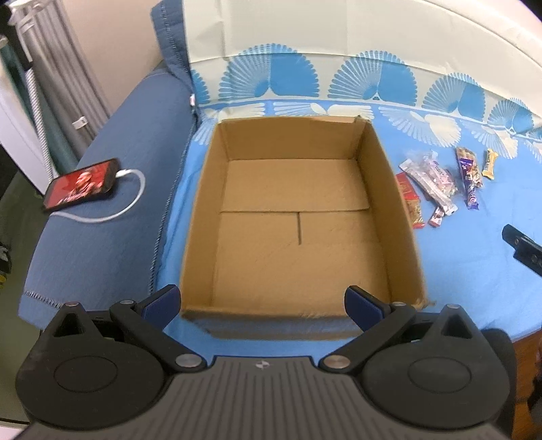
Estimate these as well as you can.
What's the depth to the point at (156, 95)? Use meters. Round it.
~0.50 m
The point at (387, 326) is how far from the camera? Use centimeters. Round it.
~8 cm
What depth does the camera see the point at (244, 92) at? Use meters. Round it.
~0.61 m
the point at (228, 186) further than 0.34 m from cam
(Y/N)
Y
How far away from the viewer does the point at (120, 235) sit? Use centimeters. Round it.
~32 cm
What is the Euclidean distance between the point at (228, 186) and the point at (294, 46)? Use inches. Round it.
~16 in
